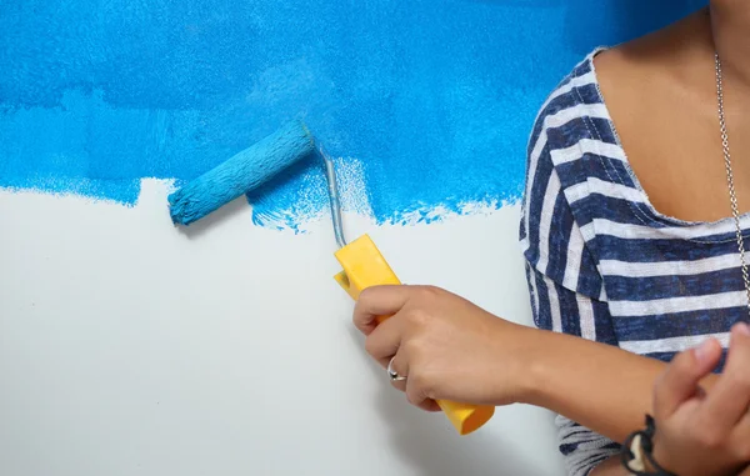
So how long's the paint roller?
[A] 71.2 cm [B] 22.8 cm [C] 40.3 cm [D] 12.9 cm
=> B
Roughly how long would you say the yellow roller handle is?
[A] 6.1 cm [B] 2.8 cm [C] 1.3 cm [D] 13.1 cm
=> D
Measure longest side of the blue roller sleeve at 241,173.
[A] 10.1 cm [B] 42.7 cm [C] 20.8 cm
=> A
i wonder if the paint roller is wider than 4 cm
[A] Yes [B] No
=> A
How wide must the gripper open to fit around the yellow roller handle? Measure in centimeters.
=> 2.5 cm.
